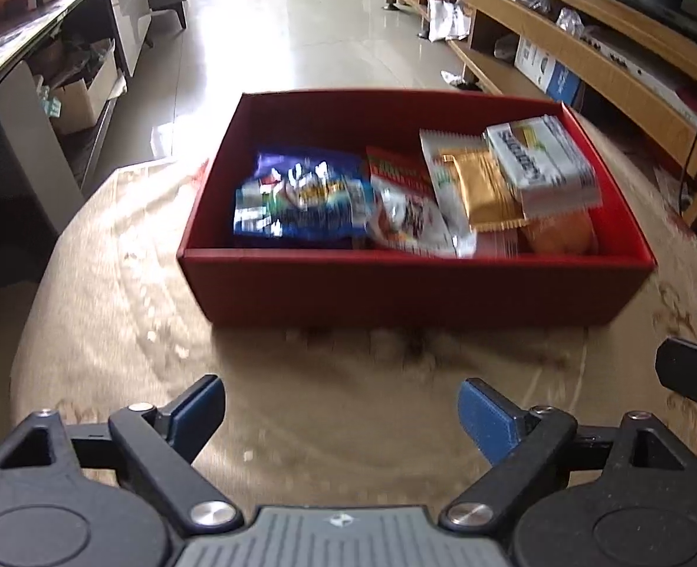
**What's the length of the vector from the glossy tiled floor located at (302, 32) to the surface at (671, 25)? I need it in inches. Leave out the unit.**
46.0

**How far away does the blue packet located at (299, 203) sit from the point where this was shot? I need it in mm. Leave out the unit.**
254

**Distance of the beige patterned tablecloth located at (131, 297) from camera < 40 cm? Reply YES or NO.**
YES

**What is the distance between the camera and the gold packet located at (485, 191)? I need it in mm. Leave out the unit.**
264

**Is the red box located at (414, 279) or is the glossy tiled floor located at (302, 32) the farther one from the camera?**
glossy tiled floor

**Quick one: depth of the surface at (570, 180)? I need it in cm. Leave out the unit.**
24.1

